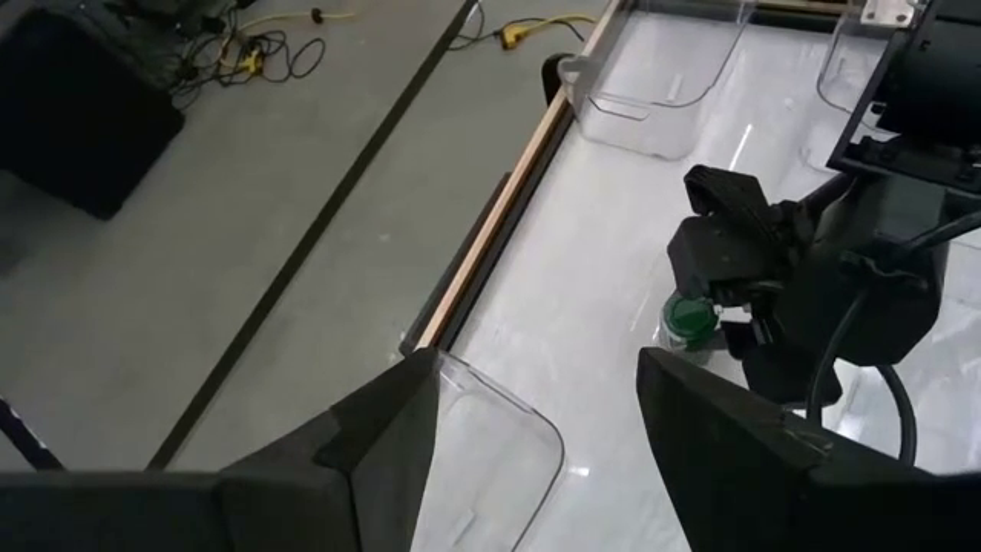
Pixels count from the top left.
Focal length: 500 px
Question: Is the separation between the green lid at [692, 319] and the tool tip below 10 cm? (Y/N)
Answer: N.

